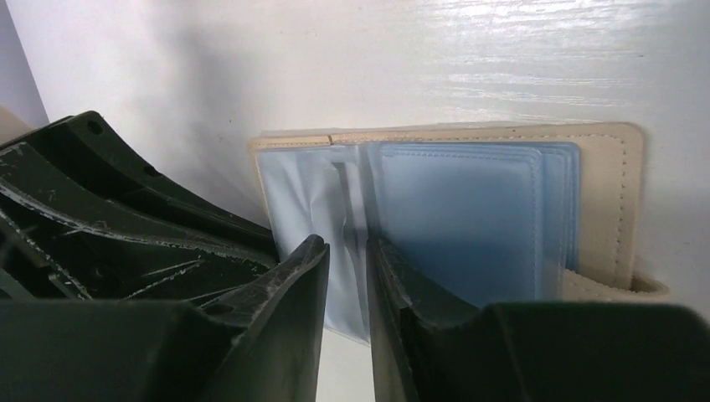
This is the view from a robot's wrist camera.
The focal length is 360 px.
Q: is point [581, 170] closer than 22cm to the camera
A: yes
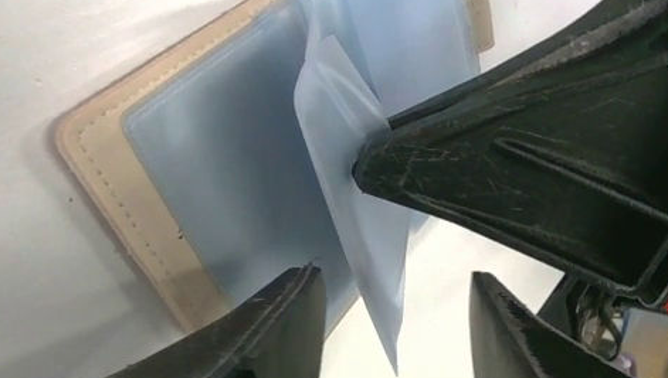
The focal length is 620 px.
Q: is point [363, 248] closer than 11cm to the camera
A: no
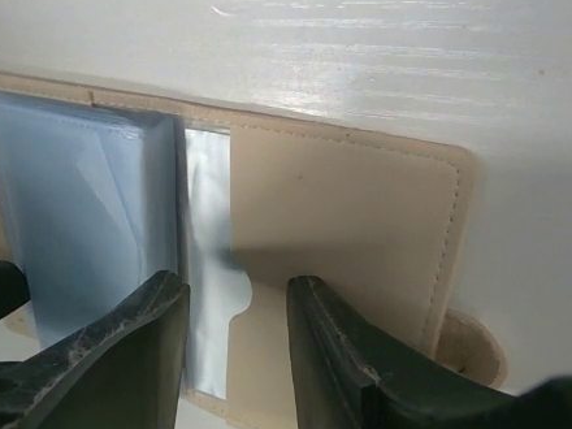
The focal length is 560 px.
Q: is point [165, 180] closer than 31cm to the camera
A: yes
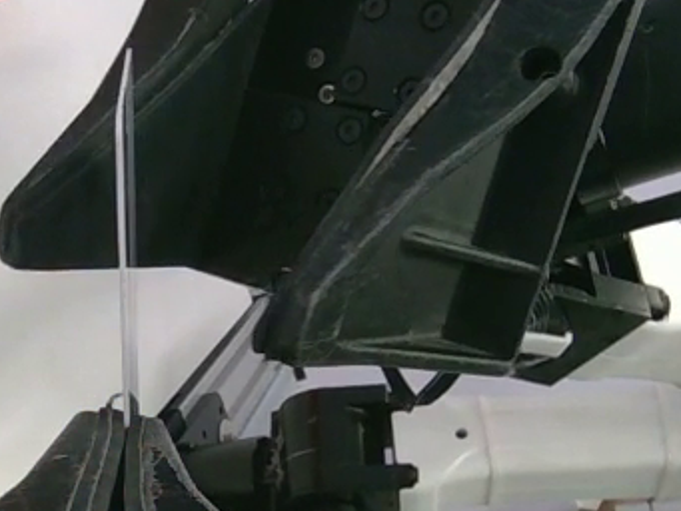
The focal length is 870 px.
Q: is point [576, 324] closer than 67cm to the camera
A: yes
